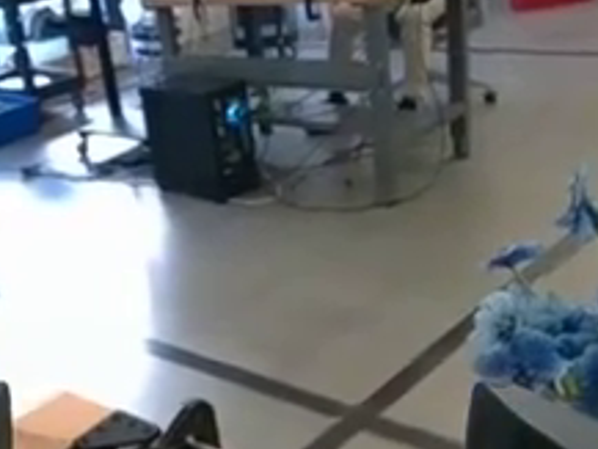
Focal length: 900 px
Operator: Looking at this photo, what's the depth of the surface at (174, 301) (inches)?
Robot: 114.7 inches
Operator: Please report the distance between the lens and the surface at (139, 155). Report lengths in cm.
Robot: 424.1 centimeters
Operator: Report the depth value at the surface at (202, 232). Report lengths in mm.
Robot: 3436 millimeters
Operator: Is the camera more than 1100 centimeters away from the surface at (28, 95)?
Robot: No
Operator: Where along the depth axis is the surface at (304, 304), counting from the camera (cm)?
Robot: 280.2 centimeters
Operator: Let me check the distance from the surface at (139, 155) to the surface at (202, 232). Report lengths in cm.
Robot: 96.5 centimeters
